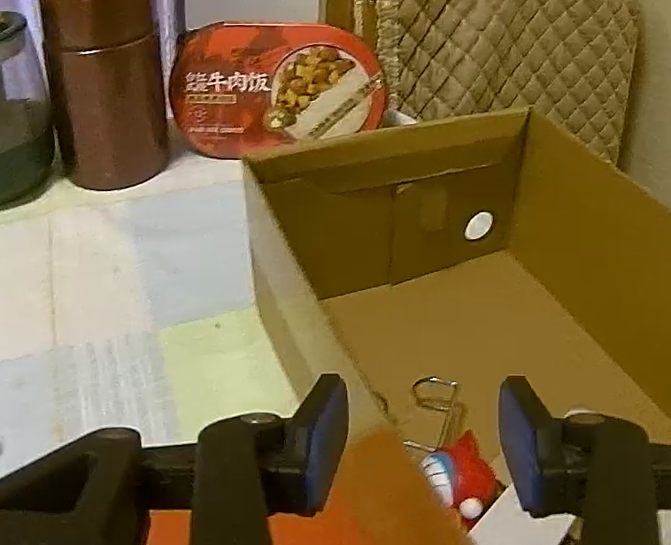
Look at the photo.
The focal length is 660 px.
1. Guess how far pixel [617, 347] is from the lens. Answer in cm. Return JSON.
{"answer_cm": 42.1}
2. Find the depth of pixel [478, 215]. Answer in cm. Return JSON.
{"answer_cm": 48.9}
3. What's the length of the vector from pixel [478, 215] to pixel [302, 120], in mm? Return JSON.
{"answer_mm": 212}
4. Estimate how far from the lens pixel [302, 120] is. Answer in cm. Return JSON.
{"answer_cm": 61.4}
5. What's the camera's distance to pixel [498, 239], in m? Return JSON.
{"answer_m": 0.512}
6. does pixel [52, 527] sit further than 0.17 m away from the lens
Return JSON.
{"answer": false}
